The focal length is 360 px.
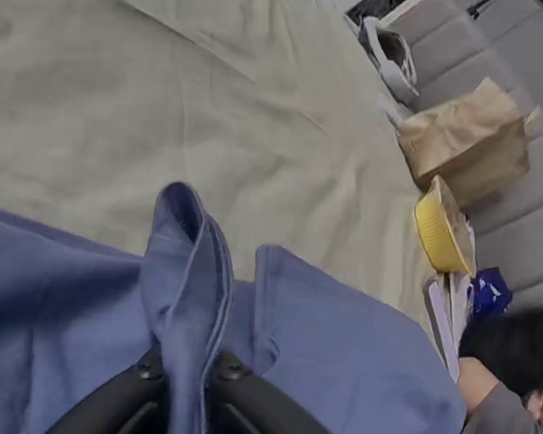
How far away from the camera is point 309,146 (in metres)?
0.283

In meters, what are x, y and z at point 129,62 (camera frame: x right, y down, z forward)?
(-0.073, -0.082, 0.169)

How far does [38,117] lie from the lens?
0.119 meters

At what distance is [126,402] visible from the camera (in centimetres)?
7.0

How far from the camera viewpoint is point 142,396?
73 mm

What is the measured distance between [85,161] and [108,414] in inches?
4.04

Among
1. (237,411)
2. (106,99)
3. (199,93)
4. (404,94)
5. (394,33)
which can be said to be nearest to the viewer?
(237,411)

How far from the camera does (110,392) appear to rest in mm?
72

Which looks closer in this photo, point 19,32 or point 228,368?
point 228,368

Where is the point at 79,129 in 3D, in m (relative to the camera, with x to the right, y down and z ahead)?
(-0.079, -0.036, 0.132)

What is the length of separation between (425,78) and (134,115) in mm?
954

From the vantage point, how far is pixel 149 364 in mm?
85

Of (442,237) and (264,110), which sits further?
(442,237)

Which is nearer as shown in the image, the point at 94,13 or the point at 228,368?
the point at 228,368

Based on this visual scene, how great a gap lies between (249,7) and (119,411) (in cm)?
35.9

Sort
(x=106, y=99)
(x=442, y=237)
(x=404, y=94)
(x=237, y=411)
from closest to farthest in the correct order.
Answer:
(x=237, y=411) < (x=106, y=99) < (x=442, y=237) < (x=404, y=94)

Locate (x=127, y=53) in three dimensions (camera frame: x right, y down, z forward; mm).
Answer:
(-74, -88, 169)

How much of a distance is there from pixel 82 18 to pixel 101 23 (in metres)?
0.011

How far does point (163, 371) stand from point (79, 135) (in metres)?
0.102

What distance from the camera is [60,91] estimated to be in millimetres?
130

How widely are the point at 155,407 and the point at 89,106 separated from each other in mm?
127

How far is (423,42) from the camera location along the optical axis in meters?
0.919

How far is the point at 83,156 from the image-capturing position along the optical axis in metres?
0.131
